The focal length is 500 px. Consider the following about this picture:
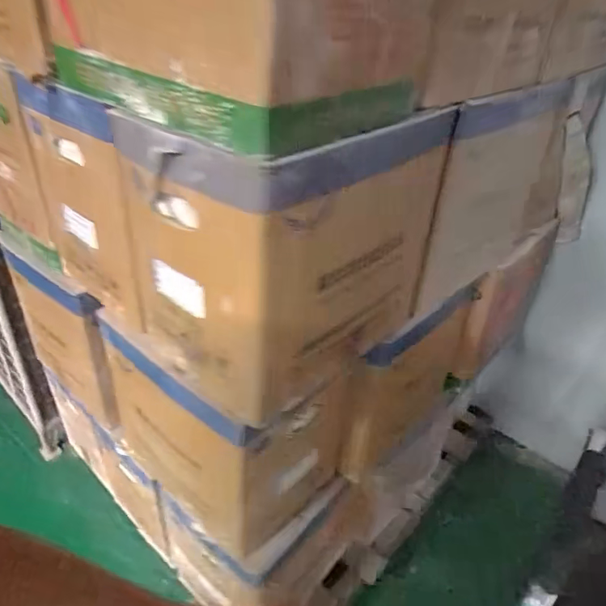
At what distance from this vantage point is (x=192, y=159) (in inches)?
21.67

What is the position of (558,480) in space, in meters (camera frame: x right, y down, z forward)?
(0.594, 0.414, 1.180)

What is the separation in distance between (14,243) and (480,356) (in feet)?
3.93

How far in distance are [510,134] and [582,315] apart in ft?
2.89

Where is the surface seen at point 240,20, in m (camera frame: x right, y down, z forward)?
(-0.058, -0.259, 0.456)

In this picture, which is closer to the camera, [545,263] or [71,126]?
[71,126]

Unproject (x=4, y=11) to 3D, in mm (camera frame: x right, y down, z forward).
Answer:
(-460, -448, 749)

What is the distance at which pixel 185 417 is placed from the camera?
2.726 ft

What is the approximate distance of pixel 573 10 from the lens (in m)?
0.95

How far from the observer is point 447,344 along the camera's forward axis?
45.86 inches

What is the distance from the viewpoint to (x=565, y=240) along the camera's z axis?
1.42 meters

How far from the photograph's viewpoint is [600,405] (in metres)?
1.54

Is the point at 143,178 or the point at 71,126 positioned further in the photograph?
the point at 71,126

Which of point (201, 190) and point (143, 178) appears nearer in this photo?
point (201, 190)

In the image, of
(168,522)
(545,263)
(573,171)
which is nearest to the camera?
(168,522)

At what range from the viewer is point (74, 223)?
85.0cm

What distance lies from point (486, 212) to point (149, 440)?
0.78 meters

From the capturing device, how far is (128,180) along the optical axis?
0.66 meters

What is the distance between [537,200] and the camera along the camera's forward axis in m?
1.32

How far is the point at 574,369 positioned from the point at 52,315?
1.49 meters

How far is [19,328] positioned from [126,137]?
102.8 cm

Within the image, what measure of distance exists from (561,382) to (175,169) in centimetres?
146.5

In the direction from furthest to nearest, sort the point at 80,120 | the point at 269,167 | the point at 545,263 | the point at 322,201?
the point at 545,263 → the point at 80,120 → the point at 322,201 → the point at 269,167
